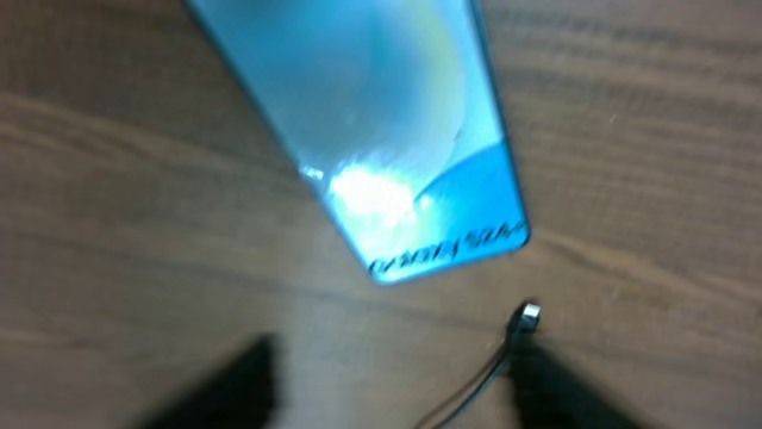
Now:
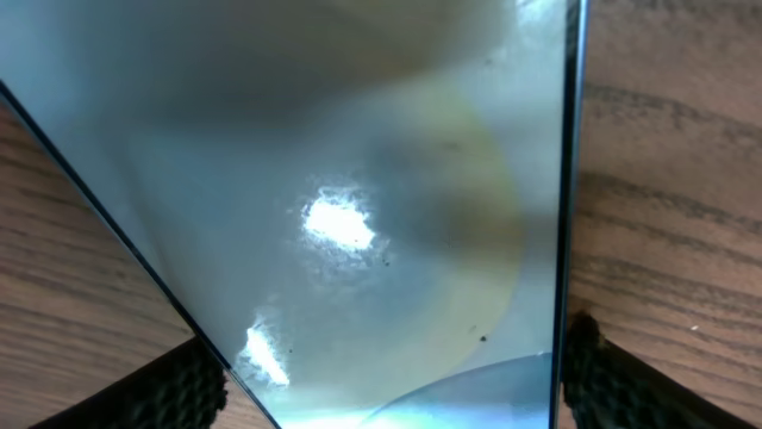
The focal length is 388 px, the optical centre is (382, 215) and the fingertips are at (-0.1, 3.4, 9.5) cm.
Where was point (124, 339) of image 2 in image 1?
[245, 181]
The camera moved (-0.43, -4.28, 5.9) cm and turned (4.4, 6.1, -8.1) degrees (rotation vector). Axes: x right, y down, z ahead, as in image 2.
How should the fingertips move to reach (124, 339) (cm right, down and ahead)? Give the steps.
In image 1: (245, 181)
Lens distortion: small
Without the rotation = (245, 181) rotated by (-4.4, -6.1, 8.1) degrees = (202, 187)
Parallax in y = 187 − 339 = -152 px
Pixels from centre = 187 − 215 = -28 px
Depth = (focal length × move down − pixels from centre × move ahead) ÷ parallax = (388 × (-4.28) − (-28) × 5.9) ÷ (-152) = (-1660.64 − (-165.2)) ÷ (-152) = -1495.44 ÷ (-152) = 9.8 cm
Right of the camera = (x − centre x) × depth ÷ focal length = (124 − 382) × 9.8 ÷ 388 = -6.5 cm
Down from the camera = (y − centre y) × depth ÷ focal length = (339 − 215) × 9.8 ÷ 388 = 3.1 cm
From the fingertips = (right, down, depth) − fingertips = (-6.5, 3.1, 9.8) − (-0.1, 3.4, 9.5) = (-6.4, -0.3, 0.3) cm
Would closing now pinch that exact spot? no
